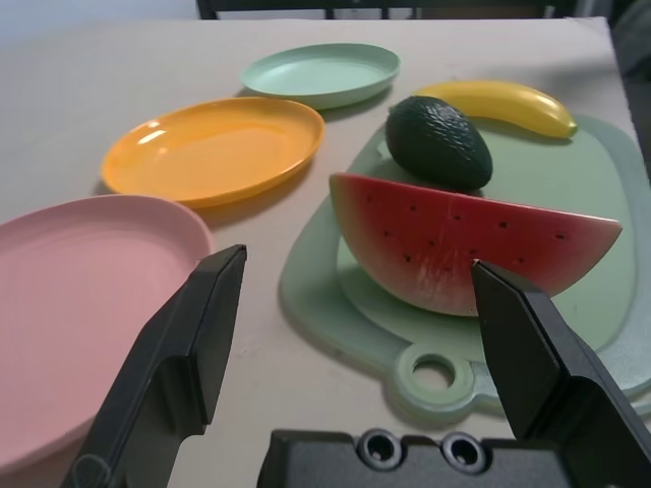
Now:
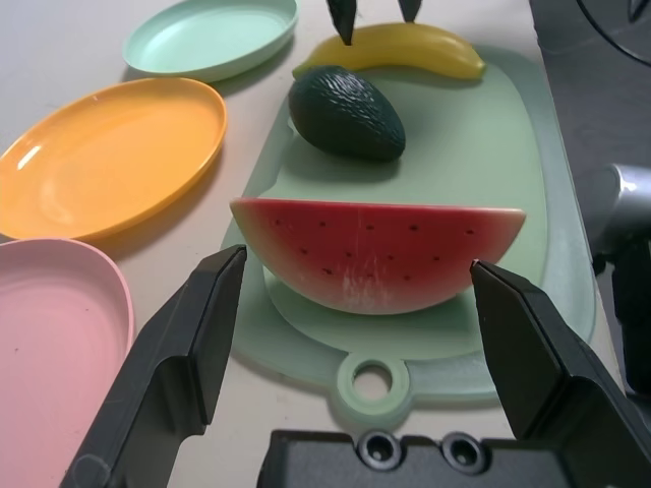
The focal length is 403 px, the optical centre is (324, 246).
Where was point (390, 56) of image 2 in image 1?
[483, 107]
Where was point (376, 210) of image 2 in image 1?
[469, 201]
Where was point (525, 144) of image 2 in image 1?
[613, 198]
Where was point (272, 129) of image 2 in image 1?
[361, 152]
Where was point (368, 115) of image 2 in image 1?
[461, 141]
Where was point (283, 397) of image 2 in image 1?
[337, 373]
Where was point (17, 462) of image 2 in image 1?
[79, 375]
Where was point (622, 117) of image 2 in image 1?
out of view
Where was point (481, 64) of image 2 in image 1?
[572, 125]
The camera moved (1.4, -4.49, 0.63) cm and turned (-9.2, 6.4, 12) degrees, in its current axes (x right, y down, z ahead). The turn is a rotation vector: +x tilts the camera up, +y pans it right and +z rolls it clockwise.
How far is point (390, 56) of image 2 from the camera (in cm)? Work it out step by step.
In image 1: (483, 107)
Lens distortion: small
Corrected for the turn = (483, 107) rotated by (9.2, -6.4, -12) degrees = (403, 9)
Shift in y = 9 - 56 = -47 px
Pixels from centre = 9 - 246 = -237 px
Depth = (focal length * move down - pixels from centre * move ahead) / shift = (403 * (-4.49) - (-237) * 0.63) / (-47) = (-1809.47 - (-149.31)) / (-47) = -1660.16 / (-47) = 35.3 cm
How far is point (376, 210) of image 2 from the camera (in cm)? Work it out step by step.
In image 1: (469, 201)
Lens distortion: small
Corrected for the turn = (469, 201) rotated by (9.2, -6.4, -12) degrees = (405, 112)
Shift in y = 112 - 210 = -98 px
Pixels from centre = 112 - 246 = -134 px
Depth = (focal length * move down - pixels from centre * move ahead) / shift = (403 * (-4.49) - (-134) * 0.63) / (-98) = (-1809.47 - (-84.42)) / (-98) = -1725.05 / (-98) = 17.6 cm
